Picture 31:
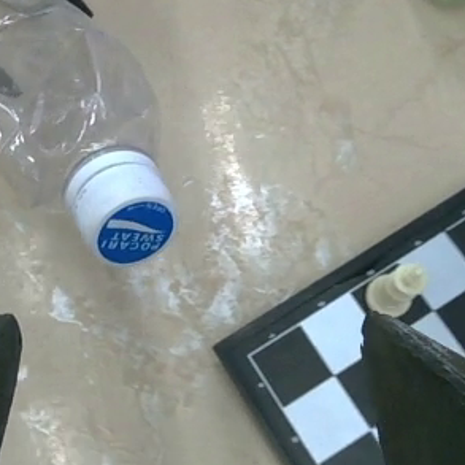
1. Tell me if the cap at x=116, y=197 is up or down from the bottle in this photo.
down
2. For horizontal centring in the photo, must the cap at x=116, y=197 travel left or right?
right
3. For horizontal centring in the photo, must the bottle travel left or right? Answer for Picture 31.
right
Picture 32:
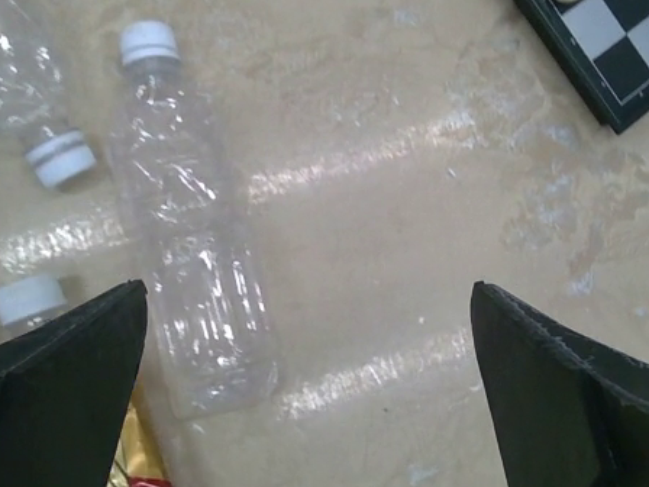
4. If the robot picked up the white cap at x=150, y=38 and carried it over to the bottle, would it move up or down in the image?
down
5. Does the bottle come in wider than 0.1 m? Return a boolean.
false
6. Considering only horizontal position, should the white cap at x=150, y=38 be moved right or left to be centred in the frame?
right
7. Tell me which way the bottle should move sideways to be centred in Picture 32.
right
